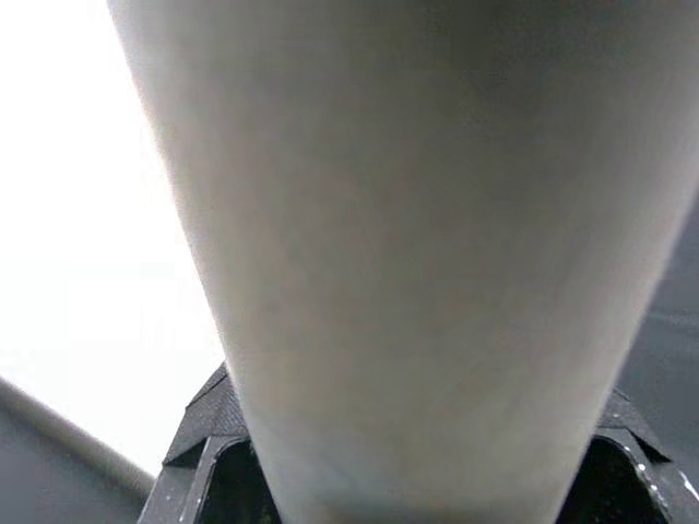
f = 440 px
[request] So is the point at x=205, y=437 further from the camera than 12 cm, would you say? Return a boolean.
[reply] false
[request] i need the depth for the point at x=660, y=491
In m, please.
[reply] 0.057 m
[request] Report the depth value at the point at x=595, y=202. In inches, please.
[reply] 1.6 in
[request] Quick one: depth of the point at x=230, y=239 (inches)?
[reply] 1.7 in
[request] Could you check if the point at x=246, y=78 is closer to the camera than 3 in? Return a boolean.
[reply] true
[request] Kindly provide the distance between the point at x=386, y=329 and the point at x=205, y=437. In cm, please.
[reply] 3.5 cm
